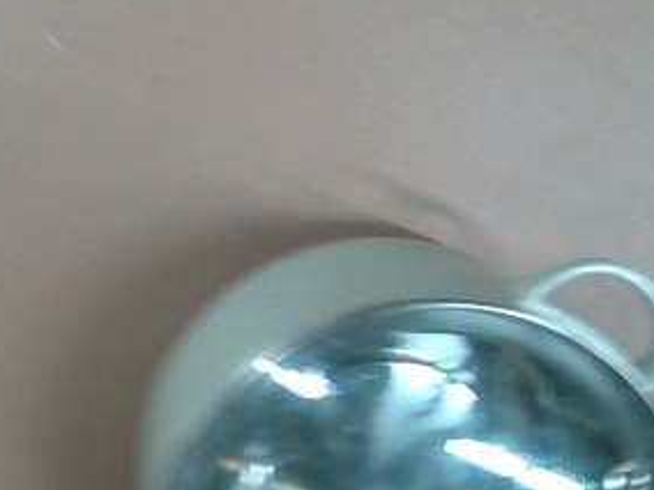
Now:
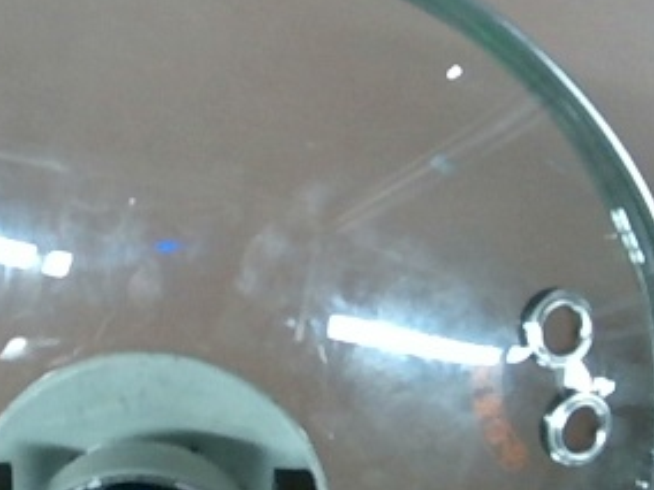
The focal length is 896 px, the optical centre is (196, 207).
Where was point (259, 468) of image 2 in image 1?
moved
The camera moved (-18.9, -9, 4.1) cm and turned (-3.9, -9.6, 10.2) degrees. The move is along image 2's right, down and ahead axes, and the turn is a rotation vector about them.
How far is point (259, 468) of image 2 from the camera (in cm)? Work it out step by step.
Match in image 1: it moved, so can't triangulate
Estimated depth ~ 17.2 cm
